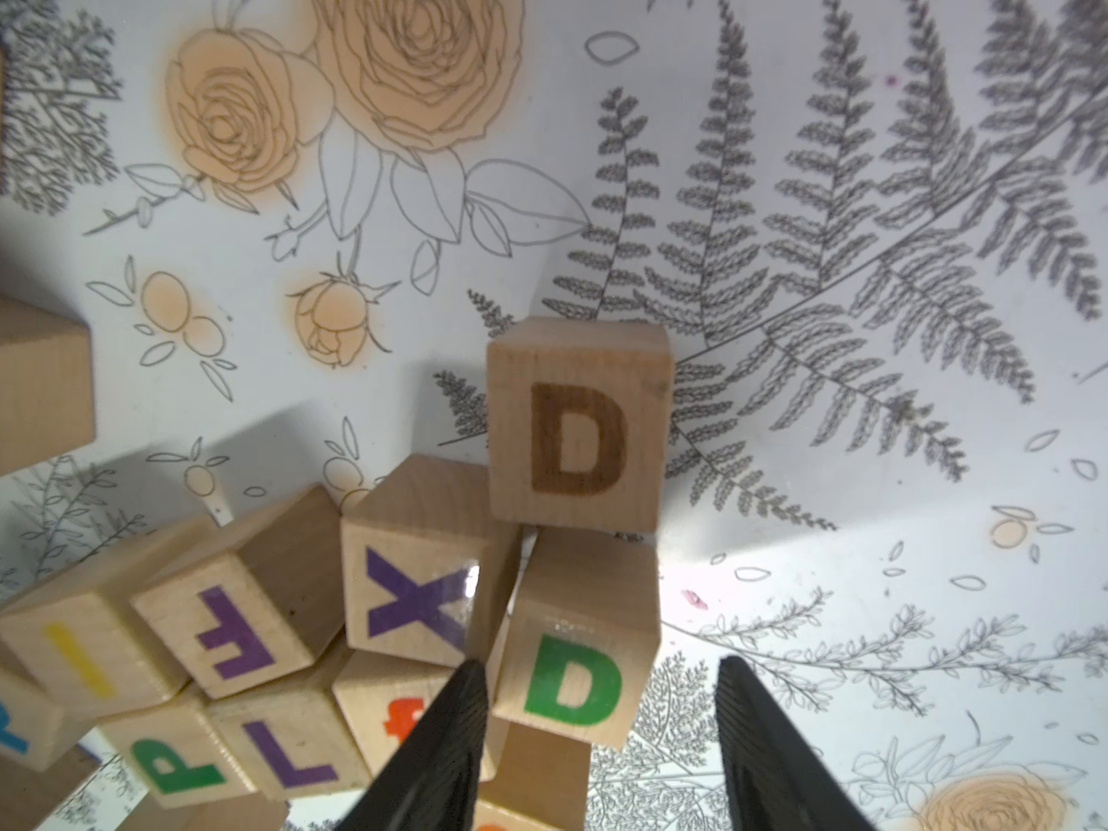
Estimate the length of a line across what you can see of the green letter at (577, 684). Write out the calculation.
Actual size: about 1.8 cm
Edges: (533, 672), (619, 697)
Size in pixels = sqrt((619 - 533)^2 + (697 - 672)^2) = 90 px
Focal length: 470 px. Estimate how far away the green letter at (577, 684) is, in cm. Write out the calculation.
Depth = focal length * actual size / size in pixels = 470 * 1.8 / 90 = 9.4 cm
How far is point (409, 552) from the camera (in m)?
0.087
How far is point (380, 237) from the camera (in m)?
0.097
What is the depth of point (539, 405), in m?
0.075
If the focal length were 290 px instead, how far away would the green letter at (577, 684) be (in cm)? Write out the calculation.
Depth = focal length * actual size / size in pixels = 290 * 1.8 / 90 = 5.8 cm
